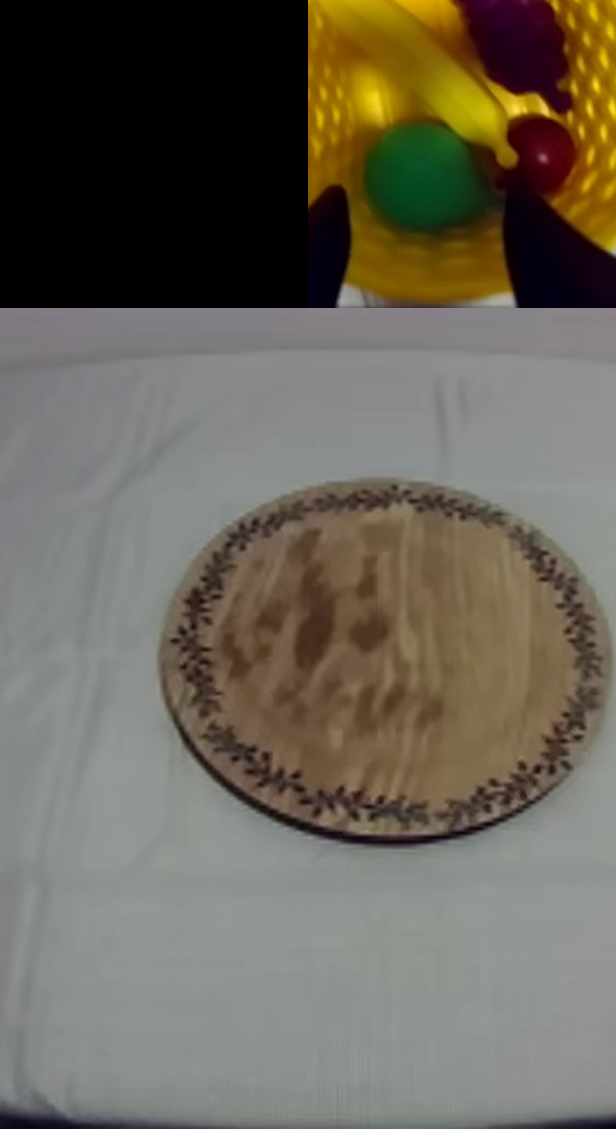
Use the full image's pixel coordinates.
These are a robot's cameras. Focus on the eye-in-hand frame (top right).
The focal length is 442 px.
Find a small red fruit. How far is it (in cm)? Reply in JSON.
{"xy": [546, 153], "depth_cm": 24.7}
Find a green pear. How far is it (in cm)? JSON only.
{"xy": [425, 174], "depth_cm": 22.1}
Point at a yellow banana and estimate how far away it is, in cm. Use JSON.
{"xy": [417, 66], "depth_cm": 24.9}
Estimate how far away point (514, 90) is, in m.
0.27
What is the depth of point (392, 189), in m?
0.22
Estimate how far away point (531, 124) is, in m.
0.25
